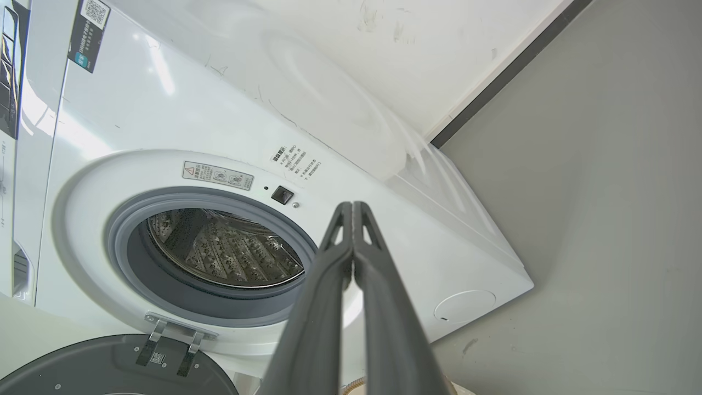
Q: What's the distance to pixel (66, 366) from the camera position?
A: Around 41.5 cm
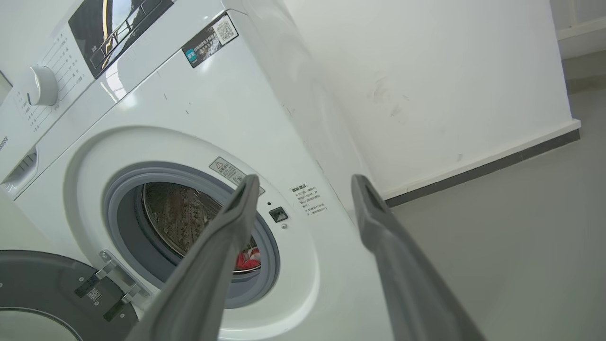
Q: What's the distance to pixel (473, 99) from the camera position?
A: Around 76.6 cm
